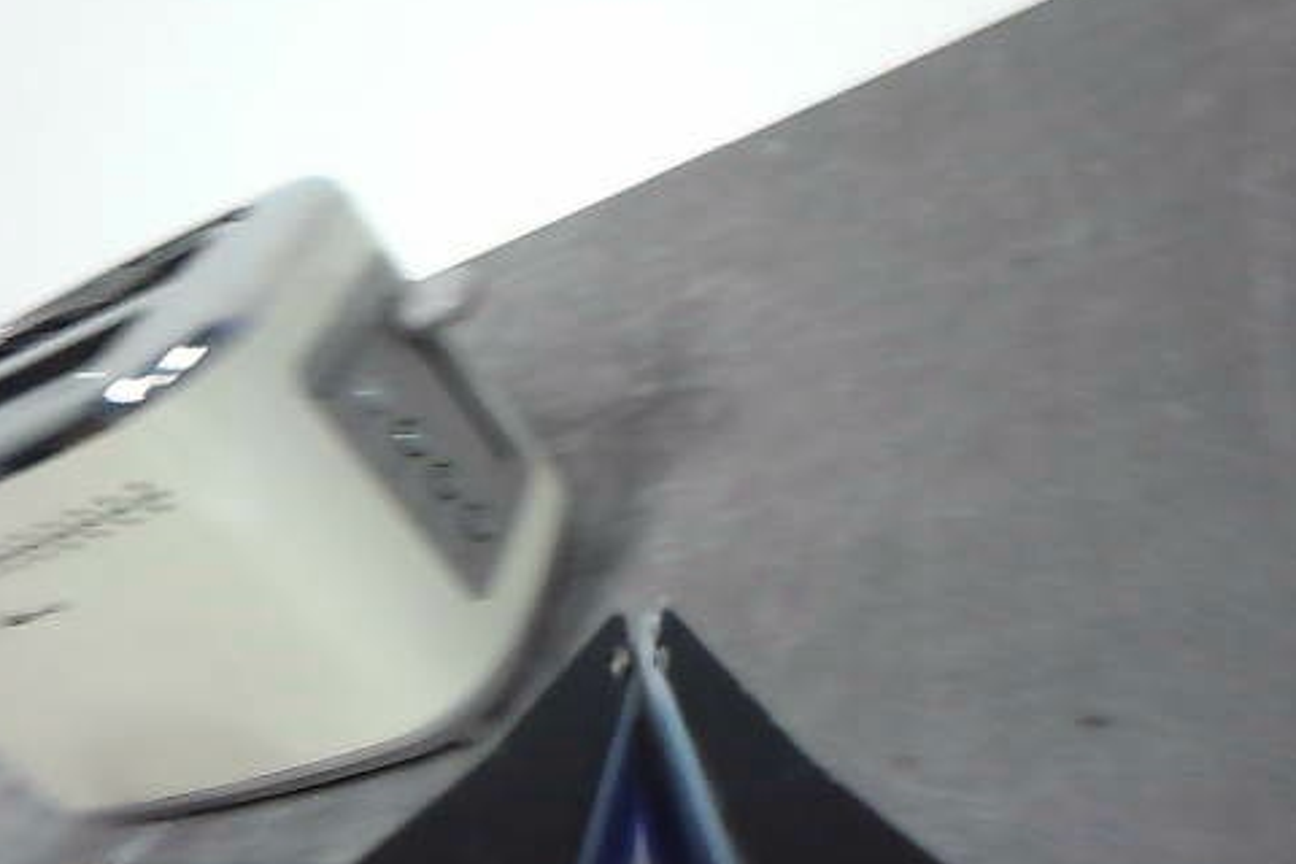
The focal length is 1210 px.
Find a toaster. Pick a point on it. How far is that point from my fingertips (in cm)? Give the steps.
Where the fingertips would meet: at (652, 701), depth ≈ 12.3 cm
Toaster: at (166, 546), depth ≈ 38.5 cm
Forward = object depth - fingertip depth = 38.5 - 12.3 = 26.2 cm
Right of the fingertips ≈ -15.1 cm
Down from the fingertips ≈ 1.4 cm
Total distance = sqrt(forward^2 + right^2 + down^2) = sqrt(26.2^2 + (-15.1)^2 + 1.4^2) = 30.3 cm
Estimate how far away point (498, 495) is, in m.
0.46
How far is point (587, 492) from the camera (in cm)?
54.5
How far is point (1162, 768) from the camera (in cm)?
30.1
